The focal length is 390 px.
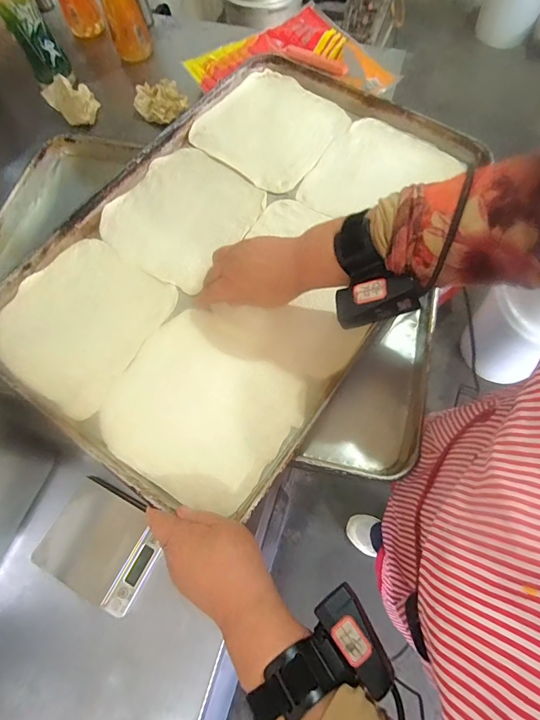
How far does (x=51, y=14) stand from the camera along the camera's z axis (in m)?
0.863

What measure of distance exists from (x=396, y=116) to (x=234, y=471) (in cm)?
54.1

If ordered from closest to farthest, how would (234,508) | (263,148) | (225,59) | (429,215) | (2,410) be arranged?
(429,215), (234,508), (2,410), (263,148), (225,59)

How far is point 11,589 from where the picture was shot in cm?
45.0

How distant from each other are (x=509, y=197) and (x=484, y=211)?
0.017m

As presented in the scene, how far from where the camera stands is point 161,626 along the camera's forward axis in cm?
41.9

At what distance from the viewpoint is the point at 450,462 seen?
0.359 m

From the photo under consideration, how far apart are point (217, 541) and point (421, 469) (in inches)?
8.53

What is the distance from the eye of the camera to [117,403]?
43.1 cm

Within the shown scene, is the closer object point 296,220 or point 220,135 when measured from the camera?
point 296,220

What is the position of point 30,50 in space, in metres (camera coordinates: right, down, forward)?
(-0.412, -0.535, 0.706)

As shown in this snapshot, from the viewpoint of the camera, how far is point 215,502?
0.390m

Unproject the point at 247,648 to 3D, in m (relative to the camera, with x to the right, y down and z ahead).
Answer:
(-0.016, 0.210, 0.280)

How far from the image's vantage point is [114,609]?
0.419 m

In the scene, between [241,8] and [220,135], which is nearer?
[220,135]

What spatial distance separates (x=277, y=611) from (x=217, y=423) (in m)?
0.189

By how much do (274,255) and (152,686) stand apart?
1.490ft

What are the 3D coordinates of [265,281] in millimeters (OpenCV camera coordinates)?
(-4, -76, 381)

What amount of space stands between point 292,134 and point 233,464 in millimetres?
474

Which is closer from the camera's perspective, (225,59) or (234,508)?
(234,508)

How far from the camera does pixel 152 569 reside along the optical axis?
436mm

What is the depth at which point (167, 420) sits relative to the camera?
0.422 m

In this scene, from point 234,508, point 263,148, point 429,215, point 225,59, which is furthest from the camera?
point 225,59
